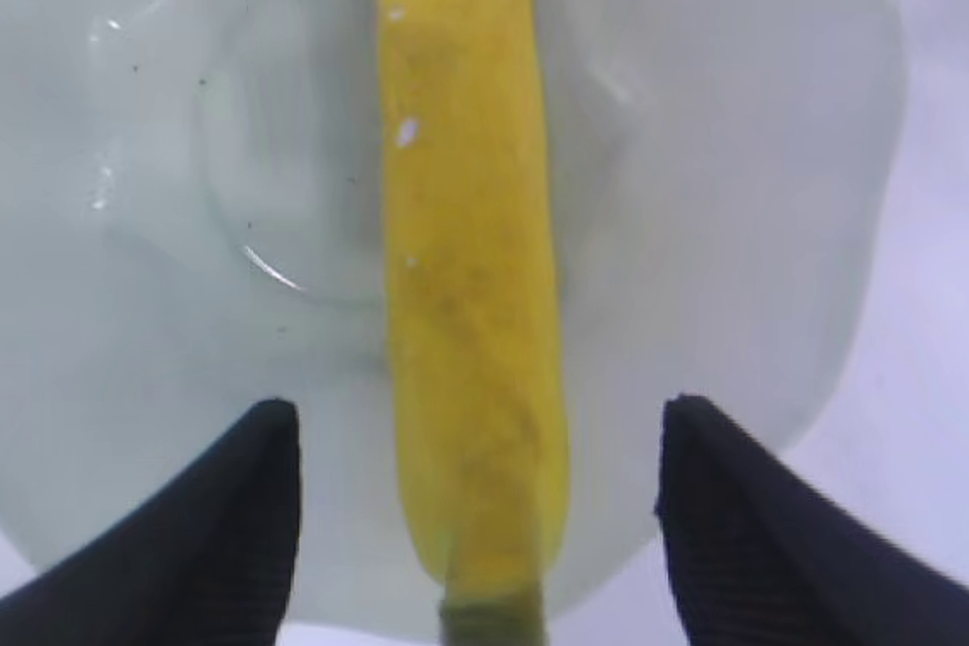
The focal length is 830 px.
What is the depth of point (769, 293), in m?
0.226
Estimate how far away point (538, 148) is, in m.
0.186
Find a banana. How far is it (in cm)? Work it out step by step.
Location: (471, 269)
Opposite edges: (387, 263), (553, 252)
Apparent size = √((553 − 387)² + (263 − 252)²) = 166 px
Real size ≈ 3.7 cm
Distance from the camera = focal length × real size ÷ apparent size = 830 × 3.7 ÷ 166 = 18.5 cm
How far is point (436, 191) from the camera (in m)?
0.178
